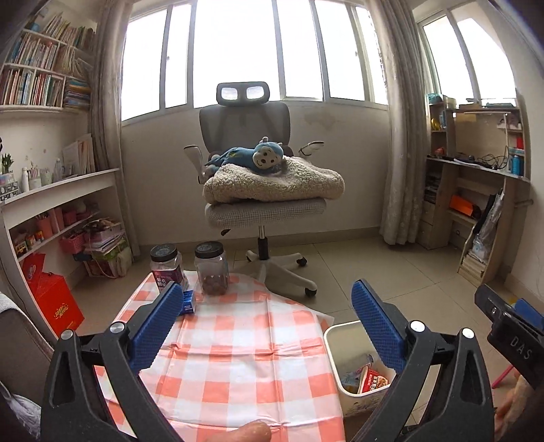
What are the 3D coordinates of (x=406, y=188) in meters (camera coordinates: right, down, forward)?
(0.985, -0.259, 1.237)

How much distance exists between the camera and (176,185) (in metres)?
1.40

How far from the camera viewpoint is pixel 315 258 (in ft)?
4.54

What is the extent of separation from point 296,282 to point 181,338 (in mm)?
656

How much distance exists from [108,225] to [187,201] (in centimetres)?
62.2

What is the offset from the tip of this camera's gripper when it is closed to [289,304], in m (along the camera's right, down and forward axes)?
(0.068, 0.208, 0.478)

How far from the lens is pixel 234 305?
60.7 centimetres

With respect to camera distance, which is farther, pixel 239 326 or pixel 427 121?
pixel 427 121

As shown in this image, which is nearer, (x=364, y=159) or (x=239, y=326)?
(x=239, y=326)

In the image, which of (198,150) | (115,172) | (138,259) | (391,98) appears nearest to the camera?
(198,150)

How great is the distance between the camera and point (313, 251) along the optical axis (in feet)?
4.85

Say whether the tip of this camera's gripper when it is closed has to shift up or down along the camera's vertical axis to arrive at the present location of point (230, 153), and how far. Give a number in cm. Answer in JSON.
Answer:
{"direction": "up", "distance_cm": 33.7}

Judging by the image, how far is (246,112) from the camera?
1.11m

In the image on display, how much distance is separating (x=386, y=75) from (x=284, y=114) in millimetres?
899

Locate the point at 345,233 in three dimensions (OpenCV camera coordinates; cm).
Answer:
(62.6, 6.7, 160.5)

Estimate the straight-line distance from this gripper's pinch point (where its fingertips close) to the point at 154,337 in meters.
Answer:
0.08

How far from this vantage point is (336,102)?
4.254 ft

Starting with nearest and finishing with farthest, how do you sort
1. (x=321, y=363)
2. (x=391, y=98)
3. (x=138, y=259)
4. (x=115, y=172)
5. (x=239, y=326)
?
(x=321, y=363), (x=239, y=326), (x=391, y=98), (x=115, y=172), (x=138, y=259)

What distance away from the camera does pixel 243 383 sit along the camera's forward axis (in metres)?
0.35

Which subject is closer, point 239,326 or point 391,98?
point 239,326

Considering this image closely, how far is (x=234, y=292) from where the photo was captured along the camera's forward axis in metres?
0.67

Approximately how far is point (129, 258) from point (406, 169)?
2.11 metres

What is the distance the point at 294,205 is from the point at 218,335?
1.667 feet

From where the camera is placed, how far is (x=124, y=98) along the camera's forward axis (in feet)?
3.77

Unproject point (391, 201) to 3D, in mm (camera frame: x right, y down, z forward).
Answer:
(893, -175, 1322)

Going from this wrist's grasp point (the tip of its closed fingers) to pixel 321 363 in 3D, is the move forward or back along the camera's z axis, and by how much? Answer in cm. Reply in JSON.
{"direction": "forward", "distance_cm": 25.8}

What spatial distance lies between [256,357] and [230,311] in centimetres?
19.1
